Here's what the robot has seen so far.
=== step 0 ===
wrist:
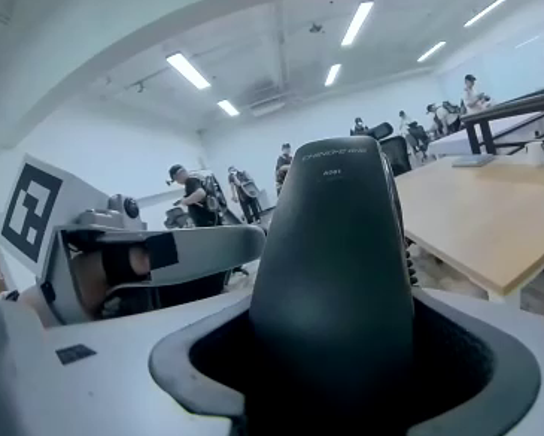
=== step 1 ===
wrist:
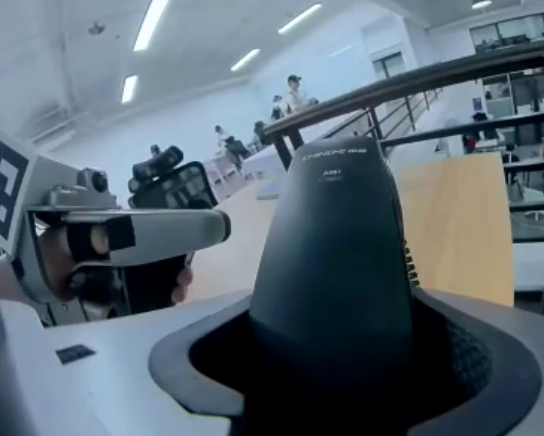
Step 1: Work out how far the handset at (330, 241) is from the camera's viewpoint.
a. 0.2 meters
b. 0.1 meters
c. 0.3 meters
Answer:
b
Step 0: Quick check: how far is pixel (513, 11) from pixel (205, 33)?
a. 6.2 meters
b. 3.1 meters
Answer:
a
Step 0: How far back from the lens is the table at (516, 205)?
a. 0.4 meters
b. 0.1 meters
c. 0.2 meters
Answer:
a
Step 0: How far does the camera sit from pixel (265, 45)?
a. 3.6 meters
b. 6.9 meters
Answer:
a
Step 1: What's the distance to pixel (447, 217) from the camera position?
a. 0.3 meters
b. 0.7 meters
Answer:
a
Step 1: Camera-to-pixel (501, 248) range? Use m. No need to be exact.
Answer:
0.2 meters
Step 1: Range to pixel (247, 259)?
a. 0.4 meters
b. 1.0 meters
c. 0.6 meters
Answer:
c
